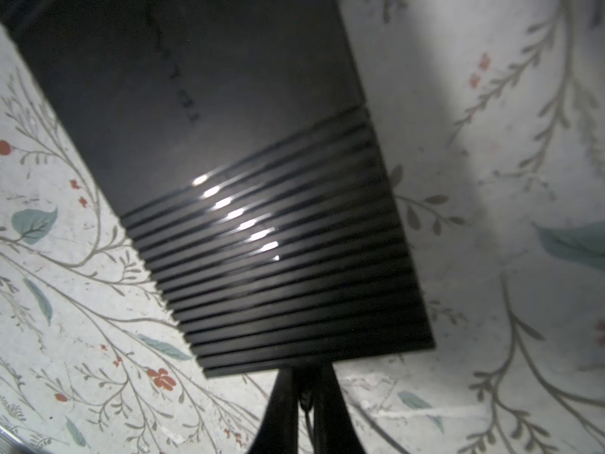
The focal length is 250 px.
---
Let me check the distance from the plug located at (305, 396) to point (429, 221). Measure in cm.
5.9 centimeters

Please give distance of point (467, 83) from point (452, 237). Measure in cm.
3.8 centimeters

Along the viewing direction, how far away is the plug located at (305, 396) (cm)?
7.3 centimeters

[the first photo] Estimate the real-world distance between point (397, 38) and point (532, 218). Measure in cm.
5.6 centimeters

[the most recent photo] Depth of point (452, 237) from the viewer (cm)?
7.3 centimeters

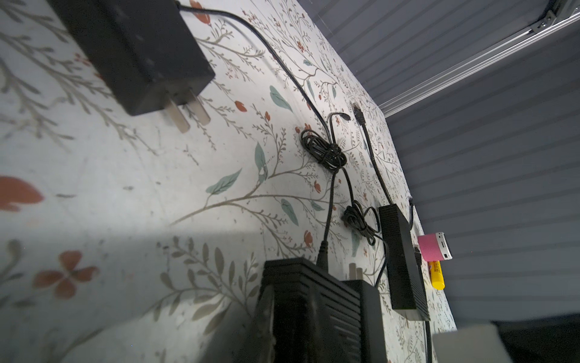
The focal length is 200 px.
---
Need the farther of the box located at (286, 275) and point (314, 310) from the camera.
the box located at (286, 275)

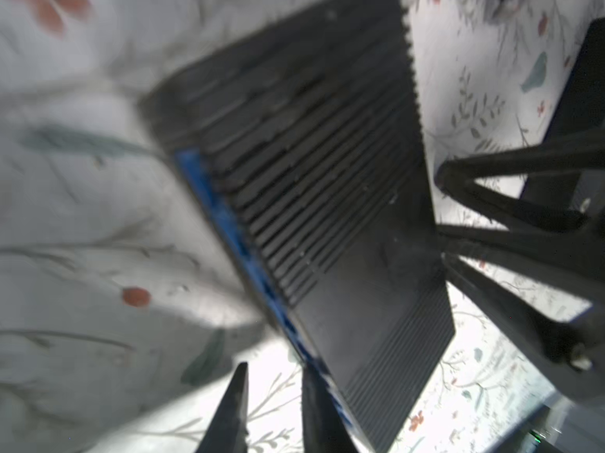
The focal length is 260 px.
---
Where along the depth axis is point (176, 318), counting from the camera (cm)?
8.1 centimeters

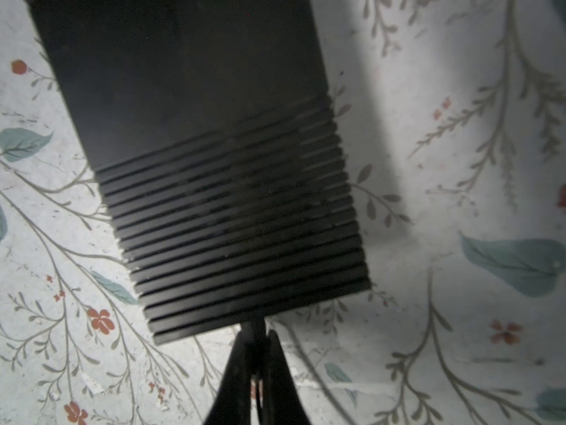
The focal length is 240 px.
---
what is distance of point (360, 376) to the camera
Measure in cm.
10.9 centimeters

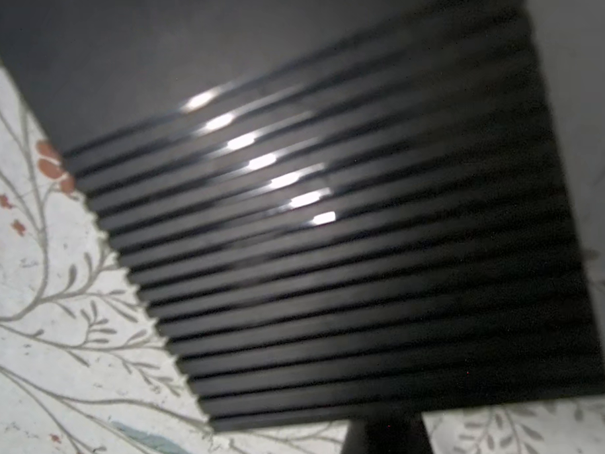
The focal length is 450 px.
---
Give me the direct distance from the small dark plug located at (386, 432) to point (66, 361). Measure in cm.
9.9 centimeters

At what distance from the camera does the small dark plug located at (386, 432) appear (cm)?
8.6 centimeters

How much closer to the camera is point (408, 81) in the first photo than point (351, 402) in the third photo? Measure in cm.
2.9 centimeters

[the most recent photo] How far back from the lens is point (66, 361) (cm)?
14.4 centimeters

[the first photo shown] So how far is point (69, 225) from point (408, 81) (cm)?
13.6 centimeters

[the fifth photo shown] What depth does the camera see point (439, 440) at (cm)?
10.8 centimeters

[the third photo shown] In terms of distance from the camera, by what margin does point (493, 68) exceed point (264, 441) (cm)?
3.4 centimeters

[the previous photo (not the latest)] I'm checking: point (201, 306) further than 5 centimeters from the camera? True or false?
true

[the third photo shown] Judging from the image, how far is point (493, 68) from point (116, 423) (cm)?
22.2 centimeters

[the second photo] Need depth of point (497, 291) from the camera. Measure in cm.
56.7 centimeters

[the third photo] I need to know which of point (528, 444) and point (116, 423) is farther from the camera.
point (528, 444)

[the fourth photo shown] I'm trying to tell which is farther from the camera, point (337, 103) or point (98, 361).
point (98, 361)

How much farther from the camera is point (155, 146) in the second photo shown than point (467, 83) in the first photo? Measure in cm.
3.2 centimeters

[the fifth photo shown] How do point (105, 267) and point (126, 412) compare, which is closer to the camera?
point (105, 267)

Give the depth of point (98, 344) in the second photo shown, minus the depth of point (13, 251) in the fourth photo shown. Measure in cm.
-5.0 centimeters

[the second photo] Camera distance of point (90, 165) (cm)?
7.2 centimeters

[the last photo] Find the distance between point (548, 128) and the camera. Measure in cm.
5.4 centimeters

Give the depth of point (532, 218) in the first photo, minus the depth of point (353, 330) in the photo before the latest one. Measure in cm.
-3.8 centimeters

